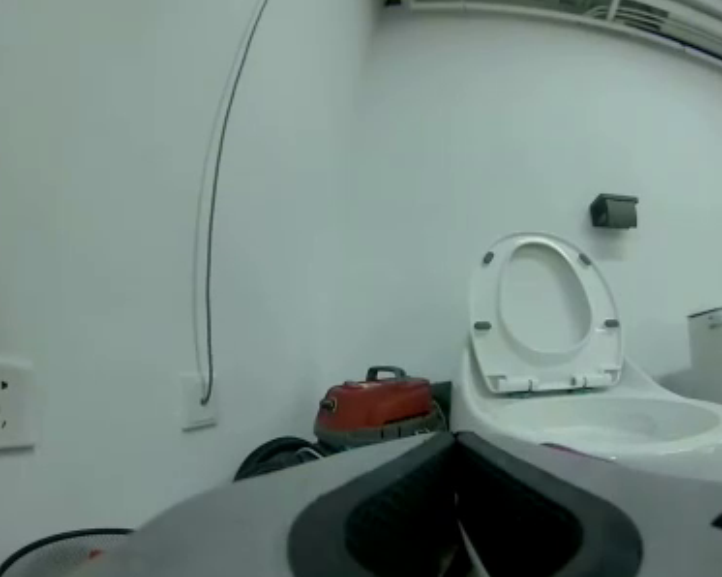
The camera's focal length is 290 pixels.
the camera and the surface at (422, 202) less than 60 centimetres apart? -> Nope
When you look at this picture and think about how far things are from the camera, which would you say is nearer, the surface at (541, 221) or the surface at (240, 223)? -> surface at (240, 223)
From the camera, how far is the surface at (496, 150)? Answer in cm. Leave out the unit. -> 106.2
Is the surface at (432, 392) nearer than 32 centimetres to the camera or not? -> Nope
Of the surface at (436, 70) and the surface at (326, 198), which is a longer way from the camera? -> surface at (436, 70)
